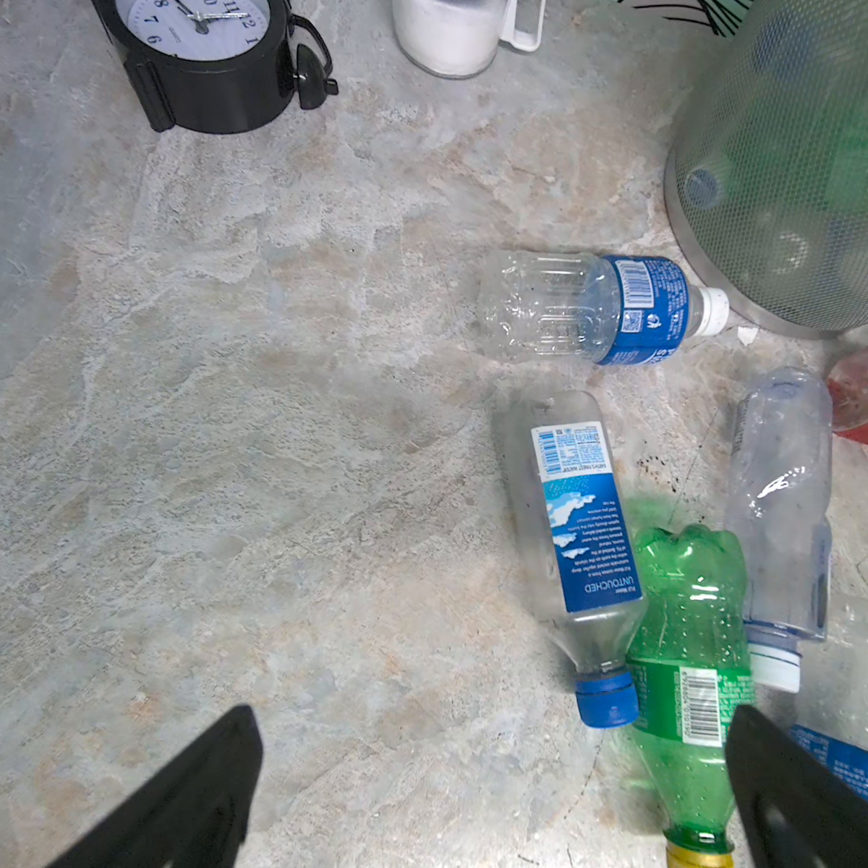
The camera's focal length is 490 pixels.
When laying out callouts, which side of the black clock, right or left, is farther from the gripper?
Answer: Left.
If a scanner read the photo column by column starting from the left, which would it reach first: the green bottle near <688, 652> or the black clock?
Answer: The black clock.
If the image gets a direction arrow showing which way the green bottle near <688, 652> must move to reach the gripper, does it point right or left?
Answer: Left.
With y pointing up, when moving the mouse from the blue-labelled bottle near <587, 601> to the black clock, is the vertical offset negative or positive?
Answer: Positive.
